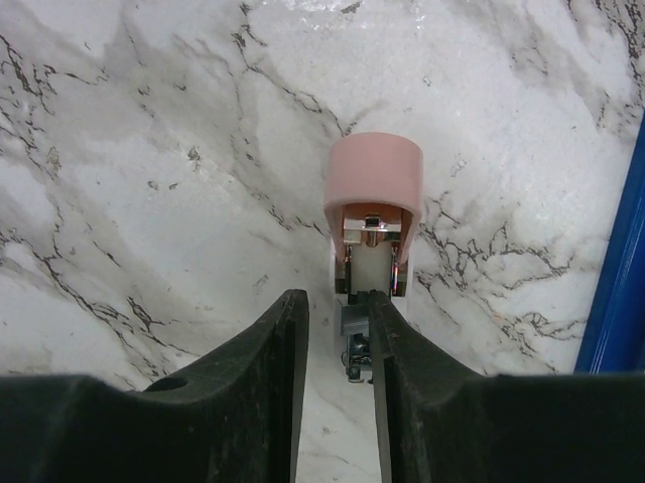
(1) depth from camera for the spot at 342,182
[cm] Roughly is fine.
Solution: Maybe 13 cm.
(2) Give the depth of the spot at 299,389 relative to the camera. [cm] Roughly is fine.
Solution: Looks like 13 cm.
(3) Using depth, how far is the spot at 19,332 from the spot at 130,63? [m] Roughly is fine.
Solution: Roughly 0.12 m in a straight line.
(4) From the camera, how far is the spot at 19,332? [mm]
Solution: 192 mm.
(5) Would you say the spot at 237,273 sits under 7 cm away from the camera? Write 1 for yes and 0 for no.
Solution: 0
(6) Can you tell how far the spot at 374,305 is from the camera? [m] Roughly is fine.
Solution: Estimated at 0.12 m.
